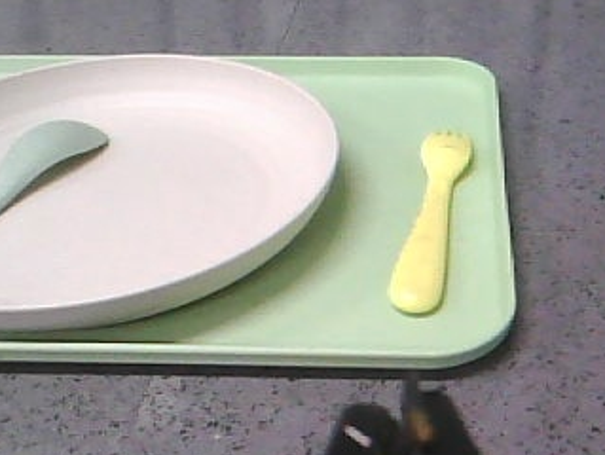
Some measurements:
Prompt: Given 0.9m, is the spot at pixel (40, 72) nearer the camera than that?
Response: yes

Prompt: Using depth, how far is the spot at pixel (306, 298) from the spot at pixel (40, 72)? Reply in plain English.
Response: The distance of the spot at pixel (306, 298) from the spot at pixel (40, 72) is about 0.228m.

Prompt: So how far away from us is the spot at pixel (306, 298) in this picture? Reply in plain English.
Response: Seen from the camera, the spot at pixel (306, 298) lies at a depth of 0.391m.

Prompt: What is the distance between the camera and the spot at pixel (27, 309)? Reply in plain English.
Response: The spot at pixel (27, 309) has a depth from the camera of 0.351m.

